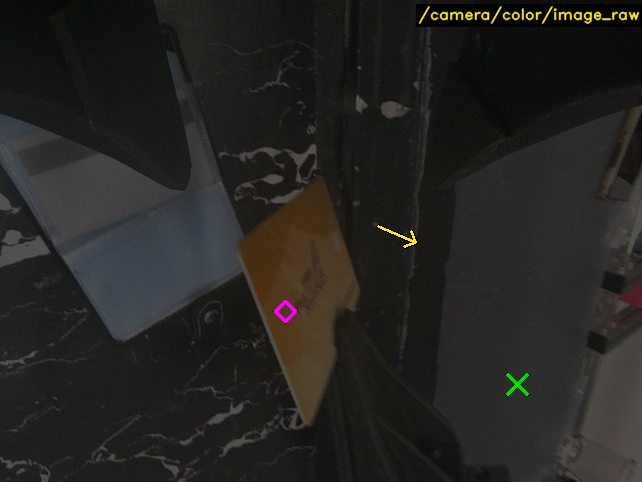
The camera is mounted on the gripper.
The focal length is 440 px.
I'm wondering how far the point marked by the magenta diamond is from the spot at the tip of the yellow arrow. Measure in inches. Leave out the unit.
11.3
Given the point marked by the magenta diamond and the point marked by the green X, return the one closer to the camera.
point marked by the magenta diamond
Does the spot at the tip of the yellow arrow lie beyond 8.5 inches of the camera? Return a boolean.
true
